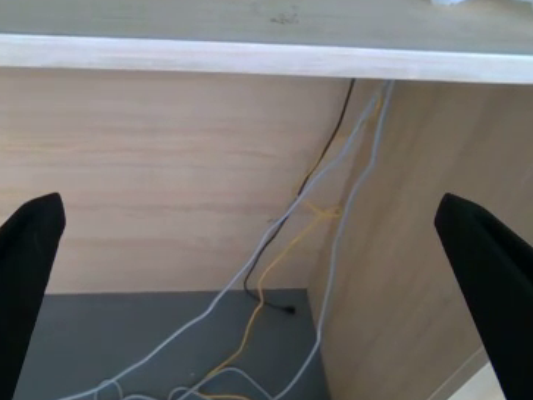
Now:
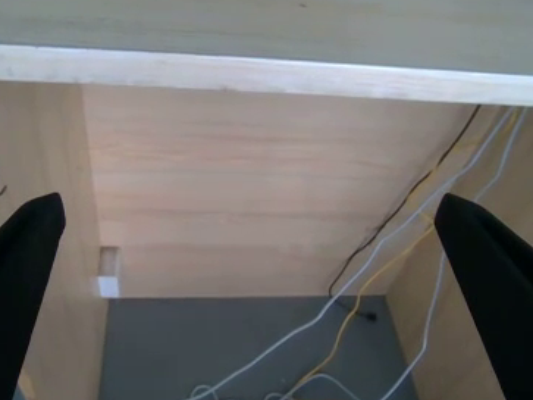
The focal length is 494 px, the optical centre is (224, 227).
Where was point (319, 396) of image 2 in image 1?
[226, 389]
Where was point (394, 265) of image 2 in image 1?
[307, 258]
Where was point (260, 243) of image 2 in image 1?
[163, 236]
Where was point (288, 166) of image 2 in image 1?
[171, 158]
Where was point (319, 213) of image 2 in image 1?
[216, 206]
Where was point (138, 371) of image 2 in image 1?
[47, 364]
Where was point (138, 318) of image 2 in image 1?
[54, 312]
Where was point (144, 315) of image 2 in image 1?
[60, 309]
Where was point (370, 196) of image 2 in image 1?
[263, 187]
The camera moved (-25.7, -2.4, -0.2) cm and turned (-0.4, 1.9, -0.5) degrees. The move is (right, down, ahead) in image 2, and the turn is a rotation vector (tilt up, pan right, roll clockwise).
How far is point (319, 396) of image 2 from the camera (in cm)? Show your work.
Same point in image 1: (226, 389)
Lens distortion: small
Without the rotation = (226, 389) rotated by (0.4, -1.9, 0.5) degrees = (208, 385)
Parallax in x = 208 - 319 = -111 px
Pixels from centre = 208 - 224 = -16 px
Depth = (focal length · move right - pixels from centre · move ahead) / parallax = (494 · (-25.7) - (-16) · (-0.2)) / (-111) = (-12695.8 - 3.2) / (-111) = -12699 / (-111) = 114.4 cm
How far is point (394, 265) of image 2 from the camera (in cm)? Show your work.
Same point in image 1: (307, 258)
Lens distortion: small
Without the rotation = (307, 258) rotated by (0.4, -1.9, 0.5) degrees = (290, 255)
Parallax in x = 290 - 394 = -104 px
Pixels from centre = 290 - 224 = 66 px
Depth = (focal length · move right - pixels from centre · move ahead) / parallax = (494 · (-25.7) - 66 · (-0.2)) / (-104) = (-12695.8 - (-13.2)) / (-104) = -12682.6 / (-104) = 121.9 cm
